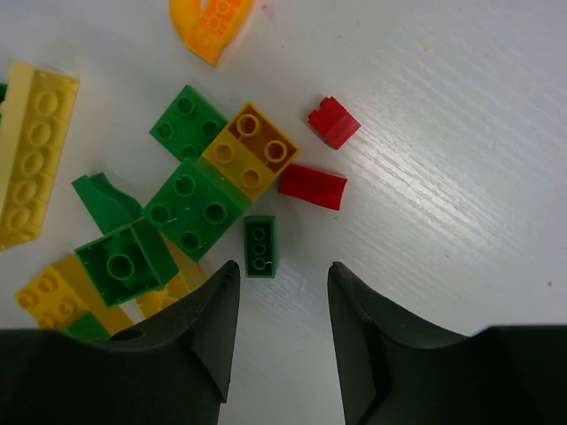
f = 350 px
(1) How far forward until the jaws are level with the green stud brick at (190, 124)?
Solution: 6.5 cm
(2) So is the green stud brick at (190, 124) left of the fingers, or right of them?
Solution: Left
